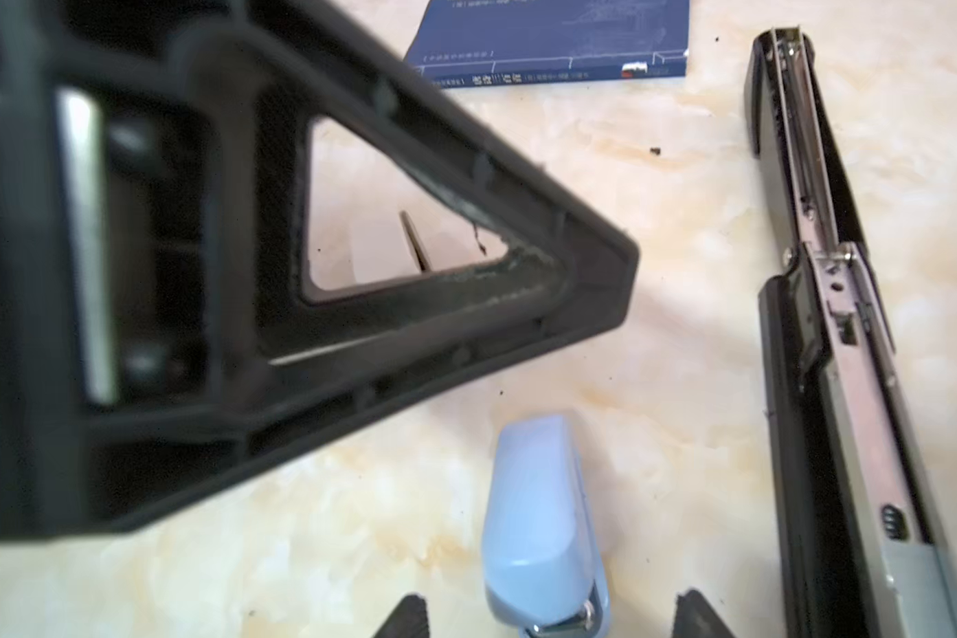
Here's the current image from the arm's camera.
(1) Where, left or right, would the long black stapler at column 819, row 340 be in a top-bottom flipped copy of the picture?
Solution: right
(2) If the robot's rightward approach in the camera view was meant to end in line with the long black stapler at column 819, row 340, which error did it make, stopped short or overshot?
Solution: stopped short
